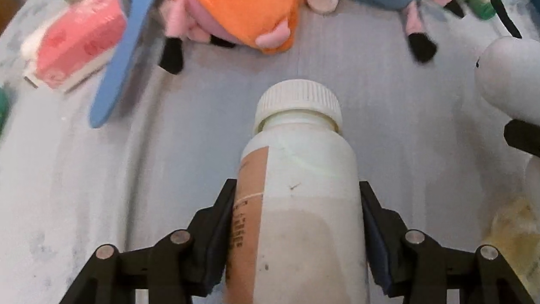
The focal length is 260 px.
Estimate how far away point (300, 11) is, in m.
0.255
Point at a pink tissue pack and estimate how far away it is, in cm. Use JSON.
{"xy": [93, 22], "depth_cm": 18.4}
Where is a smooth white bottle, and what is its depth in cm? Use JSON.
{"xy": [296, 265], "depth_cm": 7.1}
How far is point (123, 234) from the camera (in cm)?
16.2
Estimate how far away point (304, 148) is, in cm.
9.9
